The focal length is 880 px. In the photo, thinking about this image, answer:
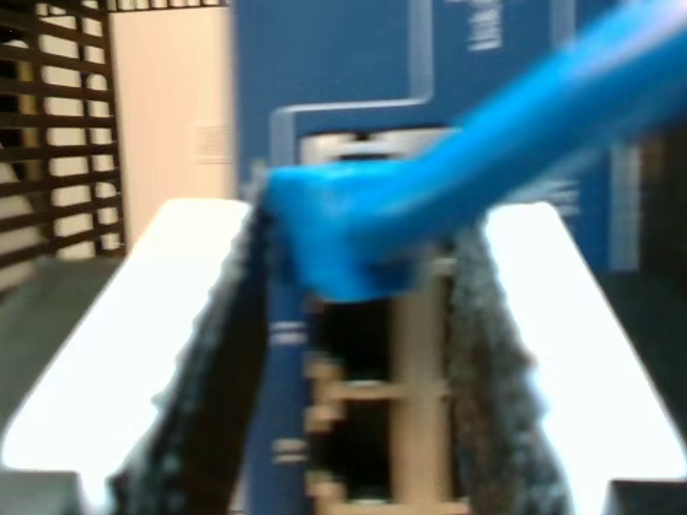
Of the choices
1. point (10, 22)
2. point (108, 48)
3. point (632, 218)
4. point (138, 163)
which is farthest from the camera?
point (138, 163)

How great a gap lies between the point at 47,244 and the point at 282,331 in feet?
1.01

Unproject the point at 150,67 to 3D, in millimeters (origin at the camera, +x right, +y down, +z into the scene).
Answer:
(-491, -485, 2271)

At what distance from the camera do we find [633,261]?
0.10 metres

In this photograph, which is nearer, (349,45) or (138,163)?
(349,45)

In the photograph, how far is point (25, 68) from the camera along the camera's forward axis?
1.245 feet

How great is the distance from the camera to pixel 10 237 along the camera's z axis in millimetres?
356

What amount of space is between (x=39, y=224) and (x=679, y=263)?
333mm

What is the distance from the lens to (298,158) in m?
0.10

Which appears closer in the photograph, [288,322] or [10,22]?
[288,322]

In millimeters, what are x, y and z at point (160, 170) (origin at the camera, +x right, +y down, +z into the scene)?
(-456, -218, 2231)

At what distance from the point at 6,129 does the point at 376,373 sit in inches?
11.75

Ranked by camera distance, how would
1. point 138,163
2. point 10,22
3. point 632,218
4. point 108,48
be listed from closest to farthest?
1. point 632,218
2. point 10,22
3. point 108,48
4. point 138,163

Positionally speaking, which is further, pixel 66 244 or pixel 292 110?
pixel 66 244

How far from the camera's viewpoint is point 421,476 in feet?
0.35

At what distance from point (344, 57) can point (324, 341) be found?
0.03 meters

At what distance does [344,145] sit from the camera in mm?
101

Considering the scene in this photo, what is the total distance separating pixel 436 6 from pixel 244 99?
24 millimetres

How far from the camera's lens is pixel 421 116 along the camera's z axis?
9.9 centimetres

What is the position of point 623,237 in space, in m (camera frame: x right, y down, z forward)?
(0.031, -0.002, 0.097)

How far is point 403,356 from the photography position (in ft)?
0.34

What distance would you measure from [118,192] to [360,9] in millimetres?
401

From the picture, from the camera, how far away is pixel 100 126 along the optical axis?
1.518ft
